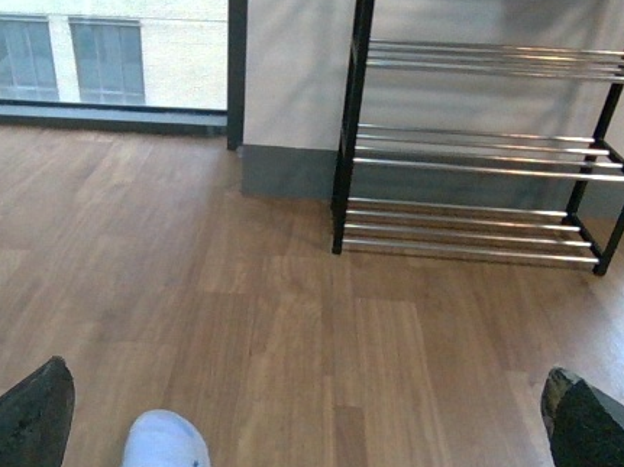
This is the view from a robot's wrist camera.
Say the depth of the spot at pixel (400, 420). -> Approx. 0.75 meters
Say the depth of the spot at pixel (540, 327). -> Approx. 0.94 meters
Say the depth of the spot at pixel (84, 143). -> Approx. 1.51 meters
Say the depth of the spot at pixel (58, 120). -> Approx. 1.61 meters
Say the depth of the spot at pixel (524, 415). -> Approx. 0.77 meters
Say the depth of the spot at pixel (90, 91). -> Approx. 1.73 meters
